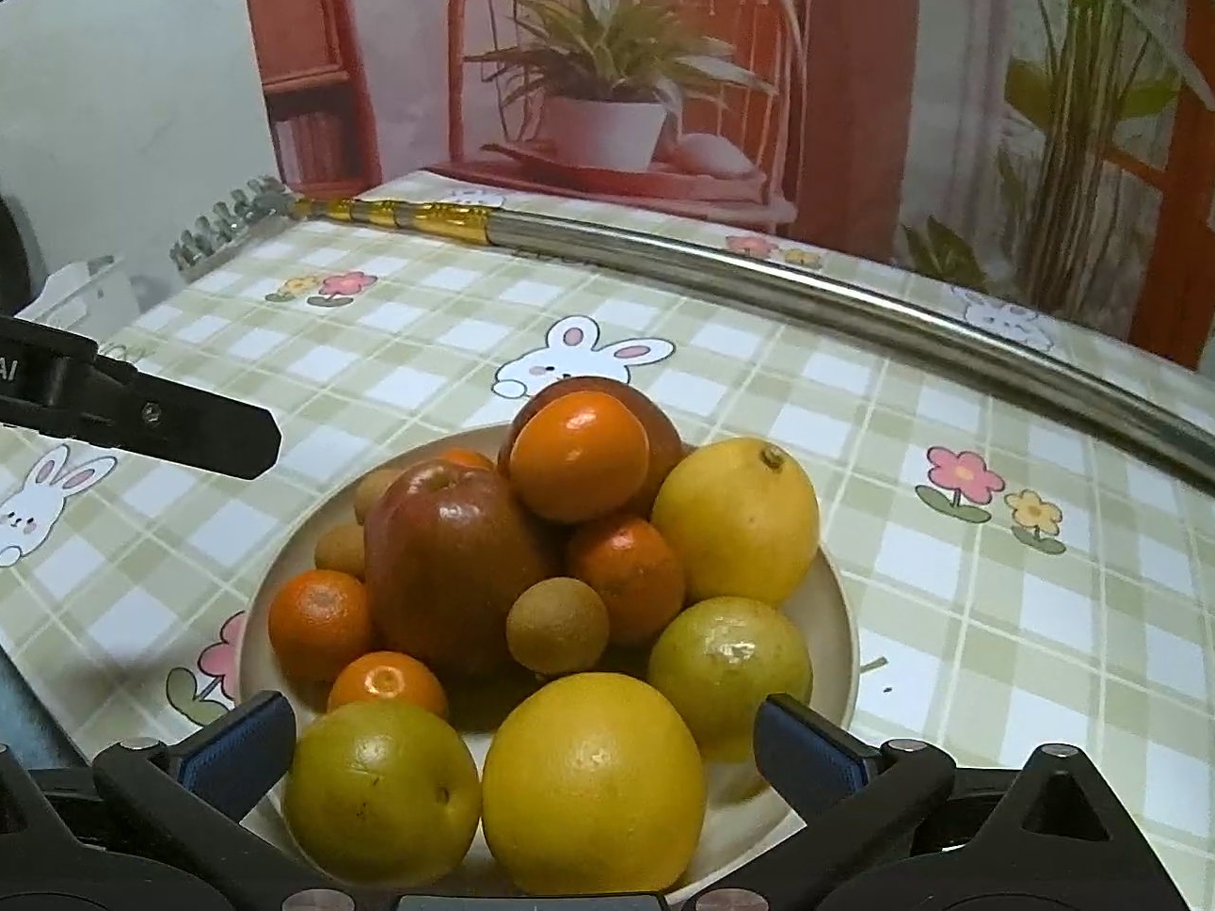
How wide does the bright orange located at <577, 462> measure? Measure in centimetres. about 3.9 centimetres
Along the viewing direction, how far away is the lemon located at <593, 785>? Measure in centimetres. about 13.6 centimetres
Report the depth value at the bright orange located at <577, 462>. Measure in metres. about 0.186 metres
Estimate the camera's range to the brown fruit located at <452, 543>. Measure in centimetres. about 19.3 centimetres
